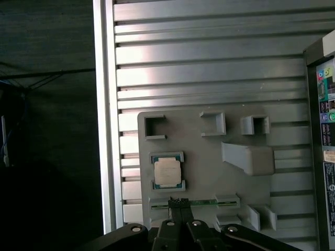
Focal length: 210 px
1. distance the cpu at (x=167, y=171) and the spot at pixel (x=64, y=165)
About 108.3cm
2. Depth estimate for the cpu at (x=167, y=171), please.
About 34.0cm
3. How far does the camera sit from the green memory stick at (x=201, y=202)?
About 34.4cm
